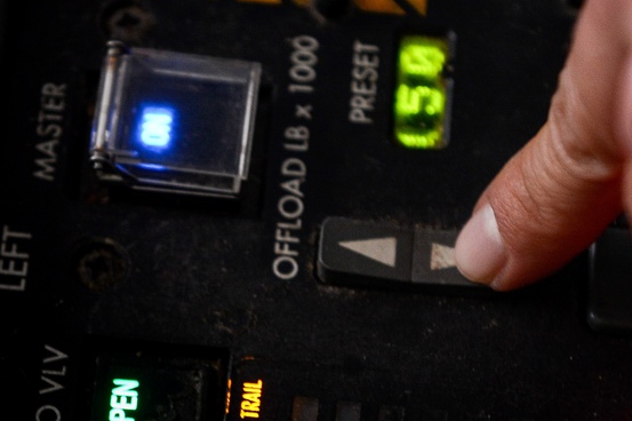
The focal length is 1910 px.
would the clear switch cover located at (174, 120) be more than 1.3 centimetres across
Yes.
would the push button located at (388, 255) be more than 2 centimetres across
No.
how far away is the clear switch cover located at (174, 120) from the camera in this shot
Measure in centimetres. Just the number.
28.7
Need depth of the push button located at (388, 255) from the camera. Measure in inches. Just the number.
11.3
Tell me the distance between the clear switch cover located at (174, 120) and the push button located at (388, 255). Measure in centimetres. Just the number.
3.8
